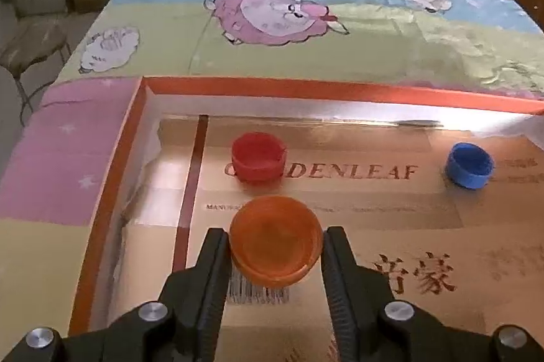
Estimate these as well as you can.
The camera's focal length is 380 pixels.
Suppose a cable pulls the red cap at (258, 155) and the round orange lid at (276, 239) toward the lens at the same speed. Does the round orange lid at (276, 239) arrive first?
Yes
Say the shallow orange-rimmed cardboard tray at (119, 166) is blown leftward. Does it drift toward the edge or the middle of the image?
The edge
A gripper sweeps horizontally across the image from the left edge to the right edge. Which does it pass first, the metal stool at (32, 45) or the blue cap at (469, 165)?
The metal stool
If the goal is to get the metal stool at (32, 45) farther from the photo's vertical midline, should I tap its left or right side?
Right
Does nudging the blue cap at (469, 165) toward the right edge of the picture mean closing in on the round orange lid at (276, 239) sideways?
No
